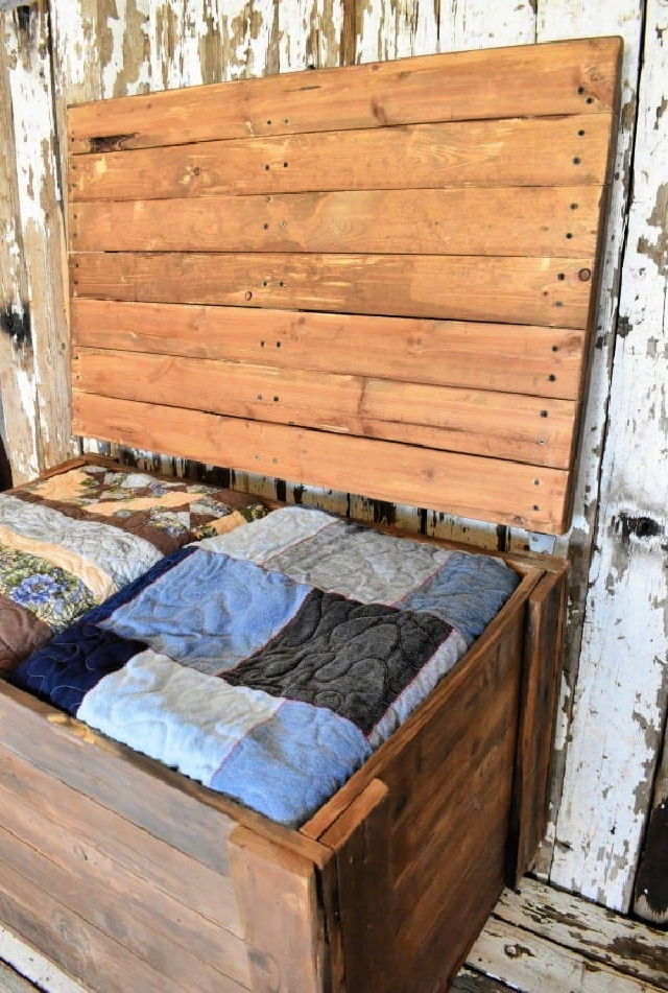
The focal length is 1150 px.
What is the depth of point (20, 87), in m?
2.29
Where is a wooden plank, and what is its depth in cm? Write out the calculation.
Location: (361, 96)
Edge pixels: (69, 129), (612, 71)
Size in pixels = √((612 − 69)² + (129 − 71)²) = 546 px
Actual size ≈ 83.1 cm
Distance from the camera = focal length × actual size ÷ size in pixels = 1150 × 83.1 ÷ 546 = 175.0 cm
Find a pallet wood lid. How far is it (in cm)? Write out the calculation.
Location: (353, 272)
Edge pixels: (73, 288), (599, 263)
Size in pixels = √((599 − 73)² + (288 − 263)²) = 527 px
Actual size ≈ 83.8 cm
Distance from the camera = focal length × actual size ÷ size in pixels = 1150 × 83.8 ÷ 527 = 182.9 cm
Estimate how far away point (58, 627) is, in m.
1.66
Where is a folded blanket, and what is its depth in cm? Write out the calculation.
Location: (272, 654)
Edge pixels: (18, 683), (515, 587)
Size in pixels = √((515 − 18)² + (683 − 587)²) = 506 px
Actual size ≈ 68.9 cm
Distance from the camera = focal length × actual size ÷ size in pixels = 1150 × 68.9 ÷ 506 = 156.6 cm
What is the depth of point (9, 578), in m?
1.74
